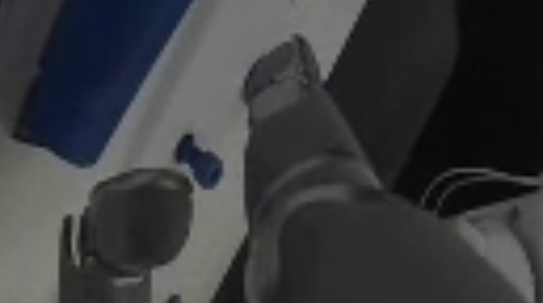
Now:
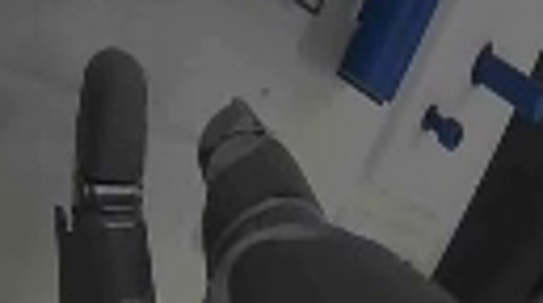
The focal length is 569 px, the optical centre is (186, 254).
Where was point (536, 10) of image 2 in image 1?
[334, 9]
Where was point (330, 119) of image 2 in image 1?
[26, 186]
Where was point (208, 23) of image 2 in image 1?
out of view
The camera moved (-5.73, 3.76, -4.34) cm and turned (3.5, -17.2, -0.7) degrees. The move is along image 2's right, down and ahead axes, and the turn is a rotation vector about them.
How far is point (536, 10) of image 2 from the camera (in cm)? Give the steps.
In image 1: (334, 9)
Lens distortion: too large to triangulate
Estimated depth: about 31.6 cm
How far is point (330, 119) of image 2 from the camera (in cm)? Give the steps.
In image 1: (26, 186)
Lens distortion: too large to triangulate
Estimated depth: about 24.3 cm
